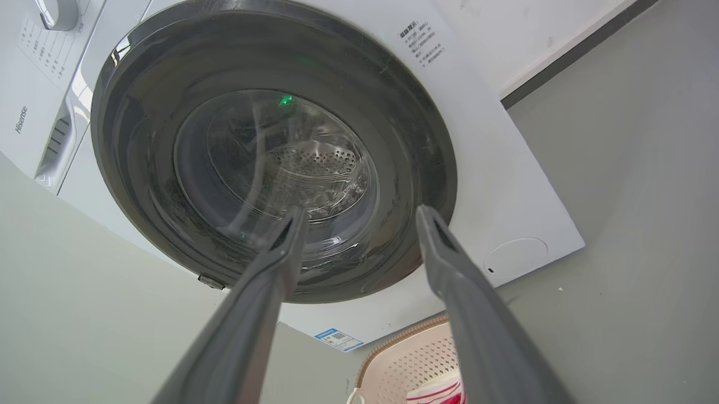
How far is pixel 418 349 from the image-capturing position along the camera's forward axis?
0.540 metres

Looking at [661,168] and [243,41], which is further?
[661,168]

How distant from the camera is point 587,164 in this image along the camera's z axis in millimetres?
642

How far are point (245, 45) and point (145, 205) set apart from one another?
0.299 meters

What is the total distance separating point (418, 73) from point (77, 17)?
0.417 meters

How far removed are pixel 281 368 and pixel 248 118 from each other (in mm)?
928

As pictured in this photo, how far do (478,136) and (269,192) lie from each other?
0.347m

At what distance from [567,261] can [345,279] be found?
0.455m

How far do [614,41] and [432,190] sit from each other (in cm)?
91.5

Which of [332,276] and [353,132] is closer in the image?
[353,132]

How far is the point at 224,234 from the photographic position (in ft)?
1.619

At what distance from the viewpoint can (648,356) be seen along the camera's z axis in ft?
1.253

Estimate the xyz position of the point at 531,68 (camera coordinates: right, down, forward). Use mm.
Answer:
(571, -422, 869)

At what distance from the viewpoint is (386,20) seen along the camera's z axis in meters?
0.298

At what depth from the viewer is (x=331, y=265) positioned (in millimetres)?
508

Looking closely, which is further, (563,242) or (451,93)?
(563,242)

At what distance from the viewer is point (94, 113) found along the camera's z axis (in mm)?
338

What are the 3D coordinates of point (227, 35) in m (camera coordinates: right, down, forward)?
(-0.129, -0.167, 0.279)

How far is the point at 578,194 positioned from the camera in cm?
61.8

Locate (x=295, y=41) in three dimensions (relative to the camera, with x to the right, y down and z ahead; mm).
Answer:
(-59, -159, 277)

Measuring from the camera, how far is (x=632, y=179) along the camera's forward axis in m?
0.548
